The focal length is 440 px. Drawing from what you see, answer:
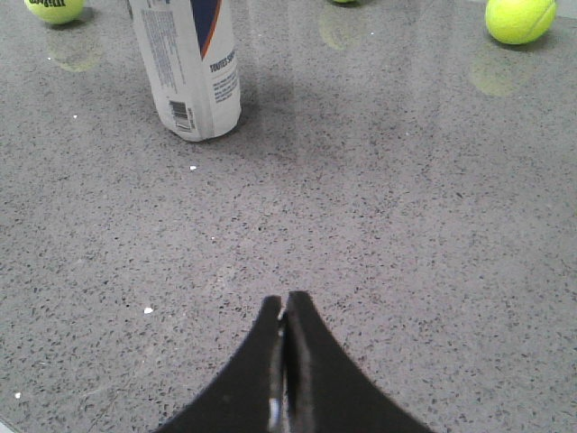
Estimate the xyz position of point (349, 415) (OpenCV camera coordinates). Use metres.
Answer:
(0.009, 0.030, 0.064)

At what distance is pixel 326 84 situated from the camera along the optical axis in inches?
17.66

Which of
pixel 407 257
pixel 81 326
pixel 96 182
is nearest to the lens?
pixel 81 326

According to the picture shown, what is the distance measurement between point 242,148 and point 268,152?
0.02 meters

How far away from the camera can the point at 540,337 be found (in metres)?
0.26

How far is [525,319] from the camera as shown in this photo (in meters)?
0.26

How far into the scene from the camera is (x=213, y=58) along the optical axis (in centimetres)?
33.7

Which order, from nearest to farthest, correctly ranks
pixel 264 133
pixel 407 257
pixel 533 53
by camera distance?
pixel 407 257, pixel 264 133, pixel 533 53

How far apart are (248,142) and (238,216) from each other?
8.7 cm

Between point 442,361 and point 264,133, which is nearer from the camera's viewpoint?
point 442,361

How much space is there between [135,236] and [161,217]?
0.076 ft

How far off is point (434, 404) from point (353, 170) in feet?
0.61

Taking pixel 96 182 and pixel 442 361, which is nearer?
pixel 442 361

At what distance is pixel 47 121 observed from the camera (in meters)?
0.42

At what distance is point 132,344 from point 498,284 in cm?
22.6

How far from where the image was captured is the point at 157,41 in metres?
0.32

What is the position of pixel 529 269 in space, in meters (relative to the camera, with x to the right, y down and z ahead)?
(0.157, 0.041, 0.288)

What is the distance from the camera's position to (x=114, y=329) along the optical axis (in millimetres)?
268

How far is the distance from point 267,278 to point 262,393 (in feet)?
0.72

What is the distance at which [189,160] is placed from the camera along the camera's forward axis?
0.37 meters

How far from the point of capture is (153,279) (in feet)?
0.96

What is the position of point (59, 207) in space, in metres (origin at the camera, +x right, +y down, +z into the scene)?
(-0.173, 0.001, 0.341)

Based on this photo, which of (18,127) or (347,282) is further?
(18,127)
